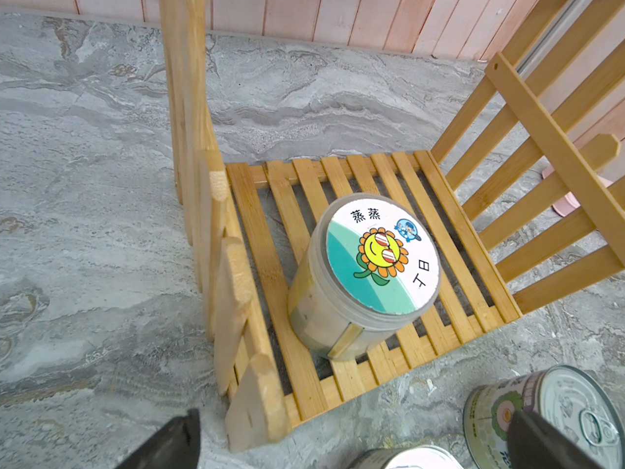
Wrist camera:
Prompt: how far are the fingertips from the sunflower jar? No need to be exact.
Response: I estimate 9 cm.

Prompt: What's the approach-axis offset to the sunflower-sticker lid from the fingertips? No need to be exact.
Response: About 11 cm.

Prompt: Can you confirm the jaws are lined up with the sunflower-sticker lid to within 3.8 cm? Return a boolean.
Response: True

